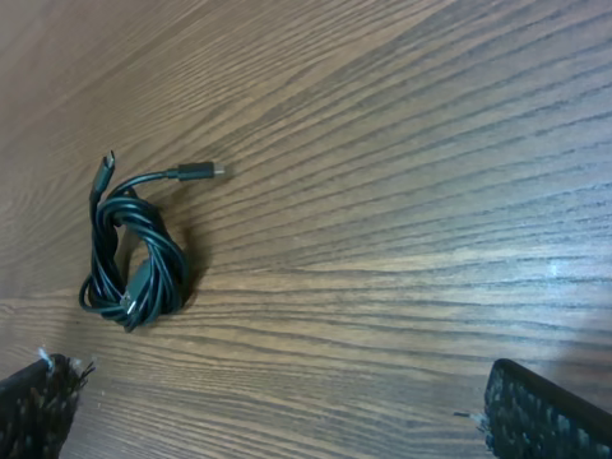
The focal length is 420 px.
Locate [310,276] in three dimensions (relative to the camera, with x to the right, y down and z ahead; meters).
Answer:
(0.002, 0.025, 0.225)

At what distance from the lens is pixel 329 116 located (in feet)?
0.76

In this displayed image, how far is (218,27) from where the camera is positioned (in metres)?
0.30

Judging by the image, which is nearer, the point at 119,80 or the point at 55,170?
the point at 119,80

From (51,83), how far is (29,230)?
17.6 centimetres

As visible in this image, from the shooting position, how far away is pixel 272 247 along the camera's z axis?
0.24 m

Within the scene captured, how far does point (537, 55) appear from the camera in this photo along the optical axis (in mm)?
176

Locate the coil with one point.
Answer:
[133,270]

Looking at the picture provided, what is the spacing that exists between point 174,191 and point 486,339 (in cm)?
22.9

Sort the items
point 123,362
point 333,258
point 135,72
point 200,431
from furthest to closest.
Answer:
point 135,72, point 123,362, point 200,431, point 333,258

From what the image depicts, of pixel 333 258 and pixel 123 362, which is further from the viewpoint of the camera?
pixel 123 362

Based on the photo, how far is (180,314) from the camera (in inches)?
11.05

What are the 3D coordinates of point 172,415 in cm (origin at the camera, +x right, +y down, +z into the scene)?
(-8.8, 12.3, 27.0)

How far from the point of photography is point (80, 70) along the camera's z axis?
1.410ft

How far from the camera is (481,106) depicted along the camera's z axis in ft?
0.61

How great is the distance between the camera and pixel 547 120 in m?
0.17

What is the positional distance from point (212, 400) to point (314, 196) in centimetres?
14.0

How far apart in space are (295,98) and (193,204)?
0.10 metres
